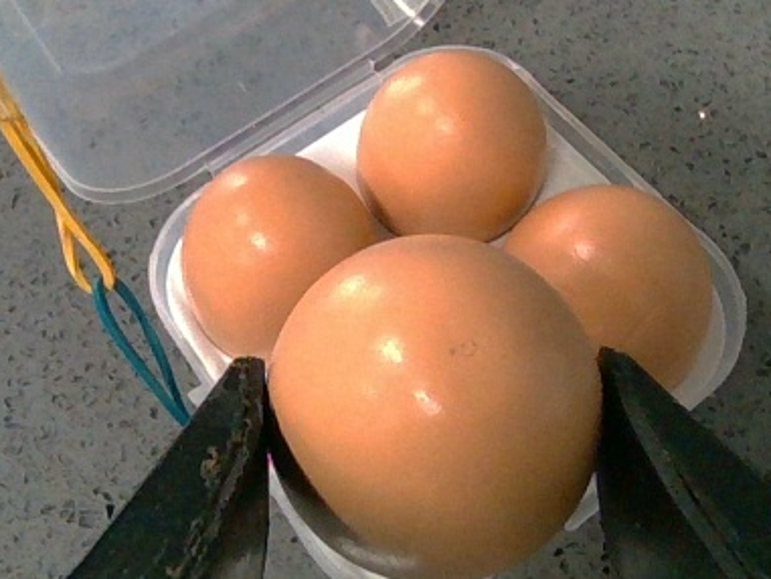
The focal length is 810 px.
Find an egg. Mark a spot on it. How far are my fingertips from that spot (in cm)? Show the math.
Where the fingertips would meet: at (408, 383), depth ≈ 10.0 cm
Egg: at (436, 375), depth ≈ 8.4 cm
Ahead = object depth - fingertip depth = 8.4 - 10.0 = -1.6 cm
Right of the fingertips ≈ 0.2 cm
Down from the fingertips ≈ -0.4 cm
Distance = √(ahead² + right² + down²) = √((-1.6)² + 0.2² + (-0.4)²) = 1.7 cm
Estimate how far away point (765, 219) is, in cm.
21.0
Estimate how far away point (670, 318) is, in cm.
14.2
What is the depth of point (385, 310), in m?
0.088
